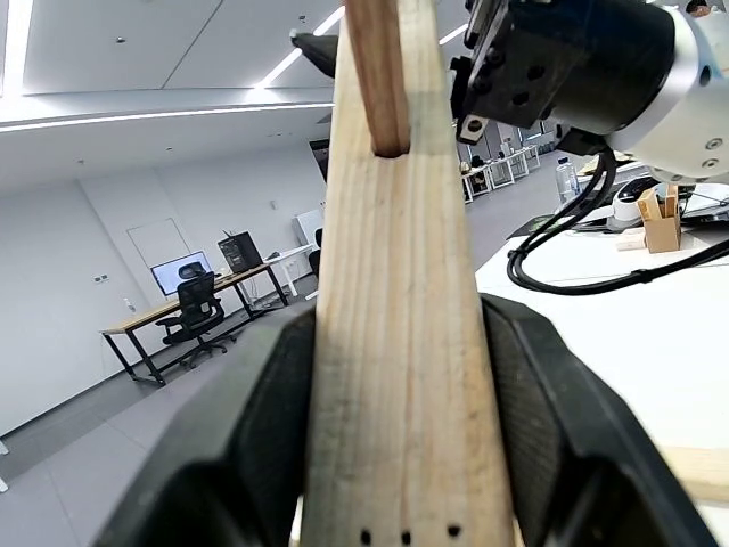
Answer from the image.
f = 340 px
closer to viewer the spot at (442, 158) vs the spot at (379, 407): The spot at (379, 407).
the spot at (617, 508) depth (from camera): 4.8 centimeters.
the spot at (338, 130) distance from lens: 11.0 centimeters.
measured distance the spot at (379, 407) to the spot at (417, 129): 8.1 centimeters.
nearer to lens (the spot at (328, 408) / the spot at (425, 104)): The spot at (328, 408).
the spot at (417, 129) z distance from camera: 10.4 centimeters.
the spot at (338, 130) to the spot at (617, 508) straight line: 11.2 centimeters.
